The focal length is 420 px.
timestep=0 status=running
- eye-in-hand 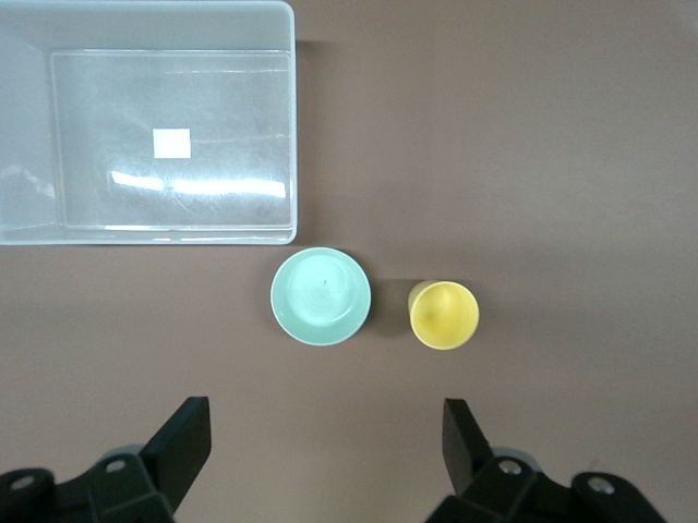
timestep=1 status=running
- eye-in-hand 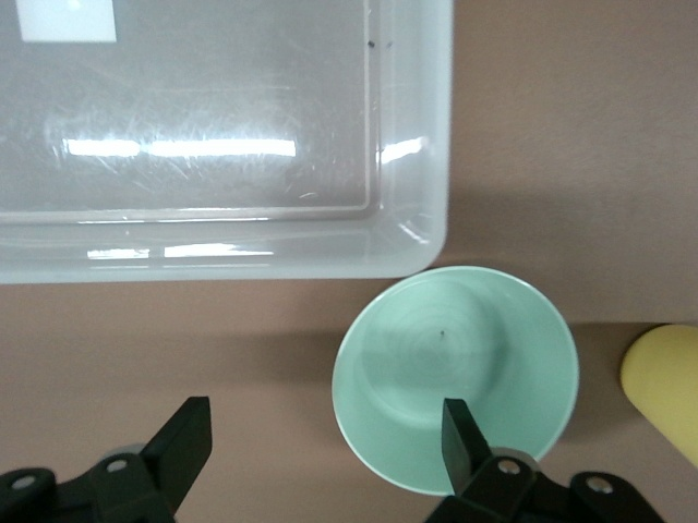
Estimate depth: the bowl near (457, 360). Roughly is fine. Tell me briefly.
That's 25 centimeters.
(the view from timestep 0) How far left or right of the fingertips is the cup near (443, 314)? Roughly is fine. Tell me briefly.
My estimate is 12 centimeters to the right.
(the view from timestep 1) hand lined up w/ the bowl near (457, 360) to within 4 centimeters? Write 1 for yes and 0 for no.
0
